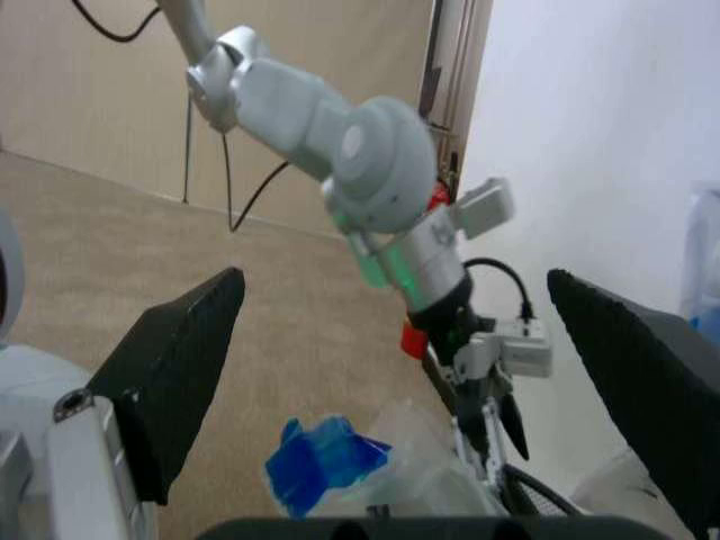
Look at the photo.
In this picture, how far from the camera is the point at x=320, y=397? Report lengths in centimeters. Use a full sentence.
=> Seen from the camera, the point at x=320, y=397 lies at a depth of 92.5 centimetres.
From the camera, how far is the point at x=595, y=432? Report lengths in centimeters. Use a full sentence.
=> The distance between the lens and the point at x=595, y=432 is 57.5 centimetres.
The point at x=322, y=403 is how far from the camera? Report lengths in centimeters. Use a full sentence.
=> Seen from the camera, the point at x=322, y=403 lies at a depth of 90.8 centimetres.
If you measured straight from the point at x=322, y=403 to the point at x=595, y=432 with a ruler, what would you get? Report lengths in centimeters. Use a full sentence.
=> The point at x=322, y=403 and the point at x=595, y=432 sit about 57.4 centimetres from each other.
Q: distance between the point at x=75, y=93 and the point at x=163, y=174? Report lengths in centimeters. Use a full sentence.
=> The direct distance between the point at x=75, y=93 and the point at x=163, y=174 works out to 58.8 centimetres.
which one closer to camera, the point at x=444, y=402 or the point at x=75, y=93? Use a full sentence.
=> The point at x=444, y=402 and the point at x=75, y=93 differ in depth, and the closer of them is the point at x=444, y=402.
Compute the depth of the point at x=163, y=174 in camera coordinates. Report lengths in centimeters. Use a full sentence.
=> Relative to the camera, the point at x=163, y=174 sits at a depth of 233.3 centimetres.
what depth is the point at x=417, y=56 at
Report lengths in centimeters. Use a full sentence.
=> From the viewpoint of this photo, the point at x=417, y=56 is 226.8 centimetres away.
